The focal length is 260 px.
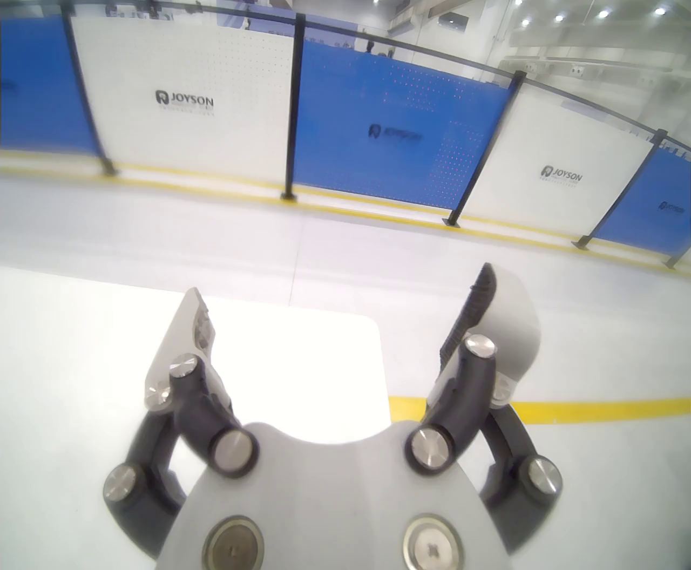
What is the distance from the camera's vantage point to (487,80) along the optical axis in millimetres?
1689

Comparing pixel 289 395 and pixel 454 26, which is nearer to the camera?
pixel 289 395

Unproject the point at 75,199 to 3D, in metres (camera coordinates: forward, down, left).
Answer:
(1.732, -0.549, 1.863)

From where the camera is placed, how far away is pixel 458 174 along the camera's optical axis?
2.083 m

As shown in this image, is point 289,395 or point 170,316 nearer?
point 289,395

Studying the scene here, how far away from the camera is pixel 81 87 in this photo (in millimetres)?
1657

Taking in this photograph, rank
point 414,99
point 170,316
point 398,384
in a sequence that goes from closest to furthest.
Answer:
point 170,316 < point 398,384 < point 414,99

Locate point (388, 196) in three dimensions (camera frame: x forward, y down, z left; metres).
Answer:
(2.203, -0.680, -0.423)

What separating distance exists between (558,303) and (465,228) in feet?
2.957

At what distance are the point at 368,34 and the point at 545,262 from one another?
212.9cm

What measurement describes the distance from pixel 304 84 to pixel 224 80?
53.1cm

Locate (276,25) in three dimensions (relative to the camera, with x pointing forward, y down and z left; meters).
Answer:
(1.482, -1.522, 0.376)

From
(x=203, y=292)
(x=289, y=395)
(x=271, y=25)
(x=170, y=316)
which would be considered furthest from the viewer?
(x=271, y=25)

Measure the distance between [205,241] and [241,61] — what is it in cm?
118.2

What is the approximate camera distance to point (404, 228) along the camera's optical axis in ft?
6.795

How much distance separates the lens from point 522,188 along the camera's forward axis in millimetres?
2175

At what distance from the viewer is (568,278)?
1.931m

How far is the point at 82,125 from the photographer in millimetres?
1832

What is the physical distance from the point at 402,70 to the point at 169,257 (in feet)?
6.163

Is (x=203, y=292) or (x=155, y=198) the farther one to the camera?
(x=155, y=198)

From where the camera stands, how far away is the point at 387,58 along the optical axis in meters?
1.596

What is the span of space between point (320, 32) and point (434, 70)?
76.6 centimetres

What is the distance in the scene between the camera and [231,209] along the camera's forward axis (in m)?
1.898
